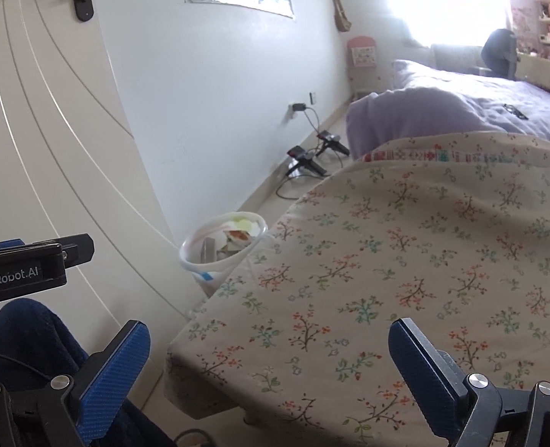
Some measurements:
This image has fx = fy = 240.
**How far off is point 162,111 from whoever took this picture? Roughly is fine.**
Roughly 68 centimeters

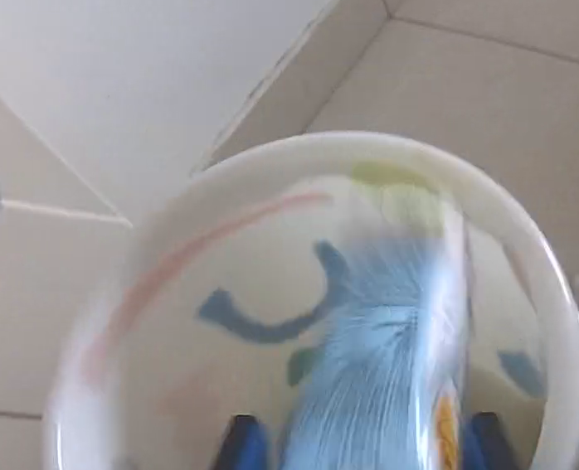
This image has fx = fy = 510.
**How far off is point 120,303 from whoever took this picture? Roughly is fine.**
Roughly 24 centimeters

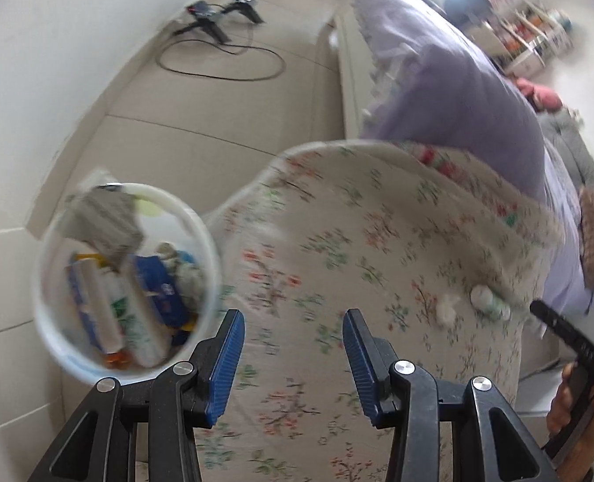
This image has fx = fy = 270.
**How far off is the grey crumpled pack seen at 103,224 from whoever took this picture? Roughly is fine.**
Roughly 20 centimeters

